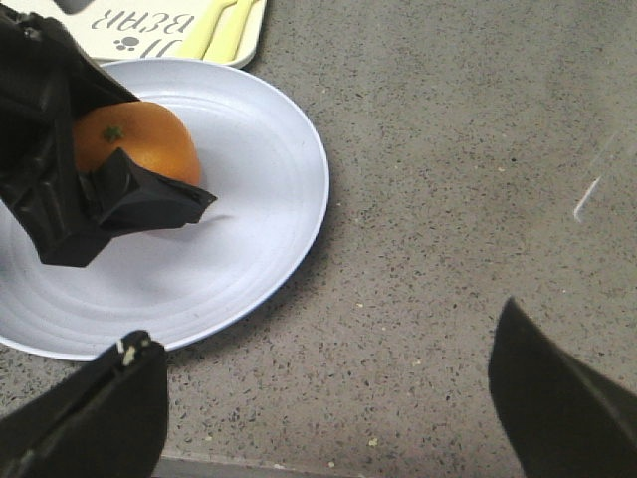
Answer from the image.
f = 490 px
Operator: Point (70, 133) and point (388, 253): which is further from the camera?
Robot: point (388, 253)
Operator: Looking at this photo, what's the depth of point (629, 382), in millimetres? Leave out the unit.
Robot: 260
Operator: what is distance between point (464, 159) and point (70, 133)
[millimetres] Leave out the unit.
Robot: 252
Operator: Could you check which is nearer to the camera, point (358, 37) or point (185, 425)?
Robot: point (185, 425)
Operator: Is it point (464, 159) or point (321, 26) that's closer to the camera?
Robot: point (464, 159)
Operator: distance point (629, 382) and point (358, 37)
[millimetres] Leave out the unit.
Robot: 325
